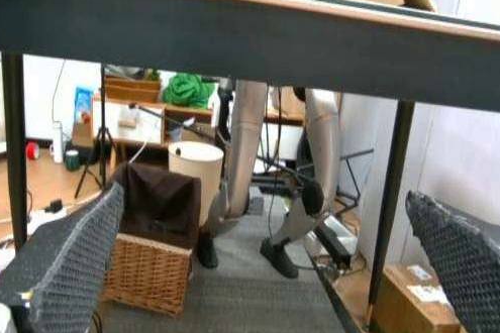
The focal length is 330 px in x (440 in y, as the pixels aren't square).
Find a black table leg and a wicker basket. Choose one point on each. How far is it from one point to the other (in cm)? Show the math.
Black table leg: at (17, 187), depth ≈ 93.5 cm
Wicker basket: at (145, 278), depth ≈ 99.7 cm
Gap in the image plane ≈ 40.9 cm
Depth gap = 99.7 − 93.5 = 6.2 cm
Total distance = √(gap in the image plane² + depth gap²) = √(40.9² + 6.2²) = 41.4 cm
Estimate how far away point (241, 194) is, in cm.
106.9
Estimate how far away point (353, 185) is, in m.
2.111
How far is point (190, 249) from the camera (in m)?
0.969
